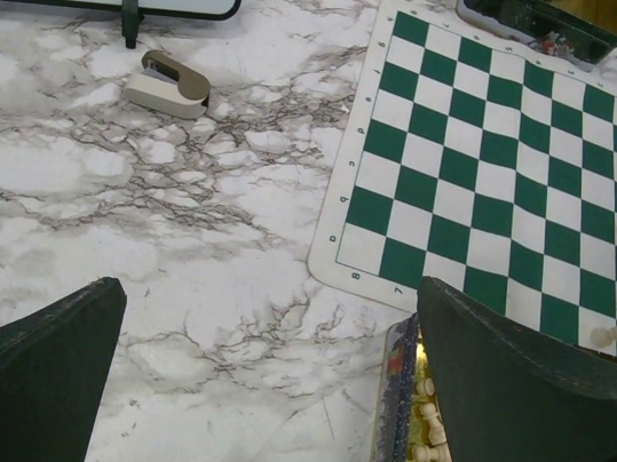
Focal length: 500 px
i need the depth for the board seen at (489, 162)
Use a full sentence. Answer: The board seen at (489, 162) is at a depth of 47.4 cm.
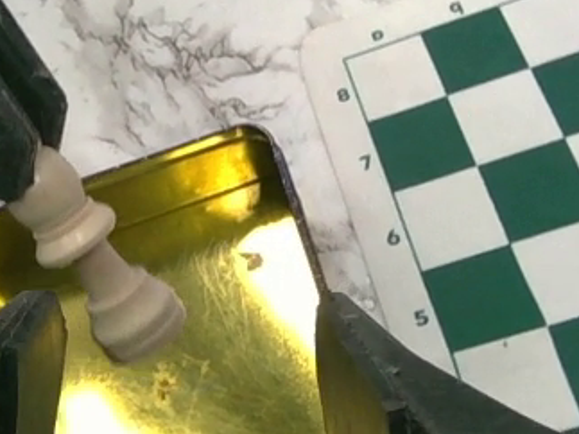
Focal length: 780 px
i need the depth for the cream pawn seen at (88, 251)
Use a full sentence. Answer: The cream pawn seen at (88, 251) is at a depth of 12.7 cm.
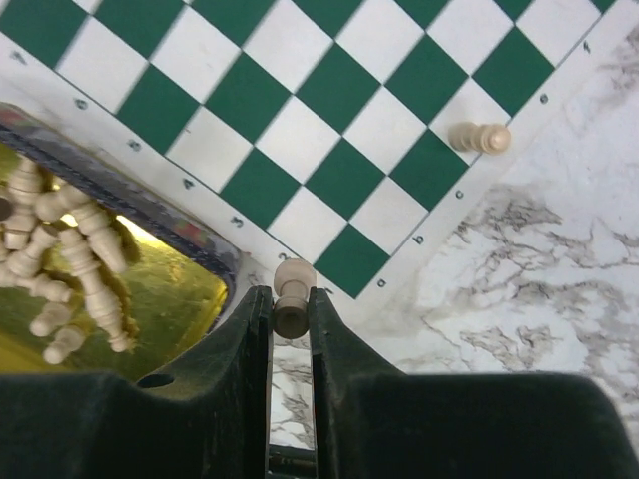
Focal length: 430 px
i need the depth for the board seen at (350, 111)
Use a full sentence. Answer: The board seen at (350, 111) is at a depth of 25.4 cm.
